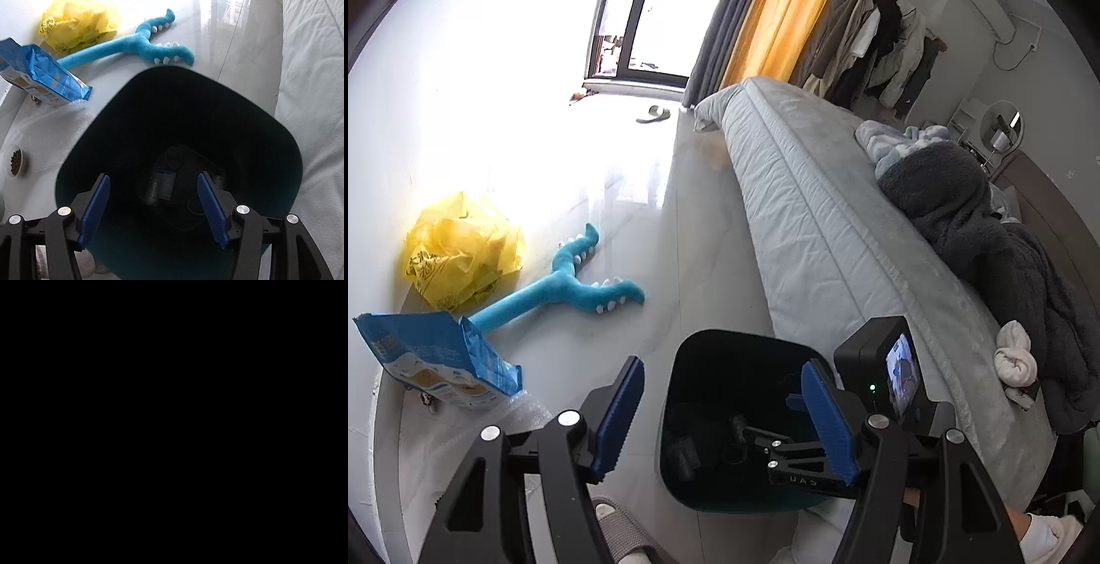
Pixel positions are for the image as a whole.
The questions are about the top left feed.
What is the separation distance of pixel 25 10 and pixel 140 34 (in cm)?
50.4

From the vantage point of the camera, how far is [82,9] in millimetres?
468

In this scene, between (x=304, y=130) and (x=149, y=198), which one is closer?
(x=304, y=130)

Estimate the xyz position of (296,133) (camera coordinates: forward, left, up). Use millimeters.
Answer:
(172, -145, 5)

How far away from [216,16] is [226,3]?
0.136 metres

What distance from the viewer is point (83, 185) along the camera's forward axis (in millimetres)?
205

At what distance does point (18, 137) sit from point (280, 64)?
1018 mm

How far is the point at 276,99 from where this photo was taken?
0.468 meters

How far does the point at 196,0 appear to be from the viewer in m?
0.625

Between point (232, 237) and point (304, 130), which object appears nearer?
point (232, 237)

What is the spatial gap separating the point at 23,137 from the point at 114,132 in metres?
0.573

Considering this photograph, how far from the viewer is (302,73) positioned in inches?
6.98

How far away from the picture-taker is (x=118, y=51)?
1.753 ft

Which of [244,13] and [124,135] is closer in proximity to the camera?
[124,135]

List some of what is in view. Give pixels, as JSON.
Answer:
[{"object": "bed", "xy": [329, 77]}]

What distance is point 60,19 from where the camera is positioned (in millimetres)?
480

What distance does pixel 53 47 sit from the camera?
20.19 inches

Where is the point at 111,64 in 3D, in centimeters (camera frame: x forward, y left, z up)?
(55.6, 20.6, 26.1)
